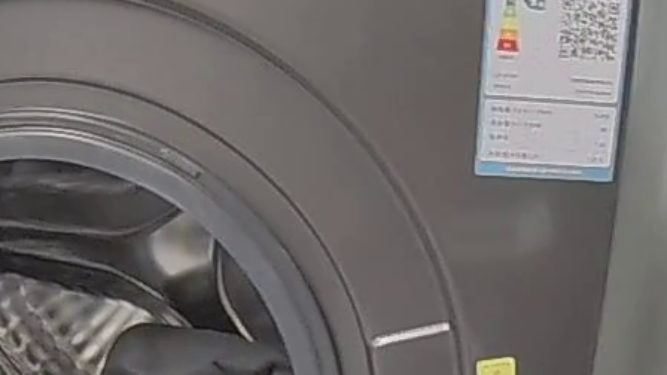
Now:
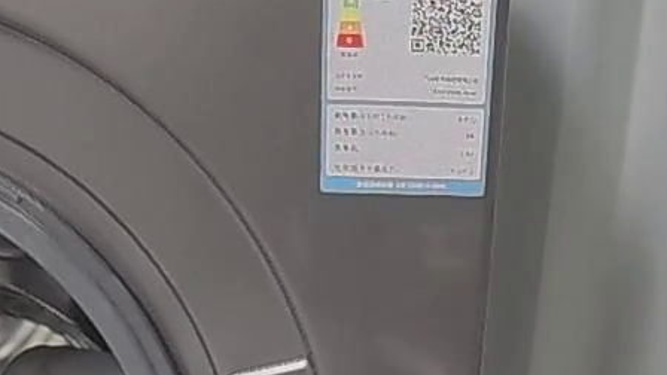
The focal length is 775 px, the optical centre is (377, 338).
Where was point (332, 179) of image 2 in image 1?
[485, 163]
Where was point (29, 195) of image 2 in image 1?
[204, 171]
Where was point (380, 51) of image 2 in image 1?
[532, 55]
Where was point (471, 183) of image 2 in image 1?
[602, 171]
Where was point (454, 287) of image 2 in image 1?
[583, 260]
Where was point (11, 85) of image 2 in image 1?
[194, 71]
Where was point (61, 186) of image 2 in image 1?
[235, 164]
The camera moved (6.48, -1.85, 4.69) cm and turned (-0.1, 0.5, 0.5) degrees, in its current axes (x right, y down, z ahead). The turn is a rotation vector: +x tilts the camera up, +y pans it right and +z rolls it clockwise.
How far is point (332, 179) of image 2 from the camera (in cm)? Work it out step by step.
Same point in image 1: (485, 163)
Lens distortion: small
Without the rotation = (485, 163) rotated by (0.1, -0.5, -0.5) degrees = (477, 161)
Shift in x = 477 - 332 = 145 px
Pixels from centre = 477 - 377 = 100 px
Depth = (focal length × move right - pixels from centre × move ahead) / shift = (775 × 6.48 - 100 × 4.69) / 145 = (5022 - 469) / 145 = 4553 / 145 = 31.4 cm
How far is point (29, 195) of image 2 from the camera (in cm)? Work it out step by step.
Same point in image 1: (204, 171)
Lens distortion: too large to triangulate
Depth ≈ 32.0 cm
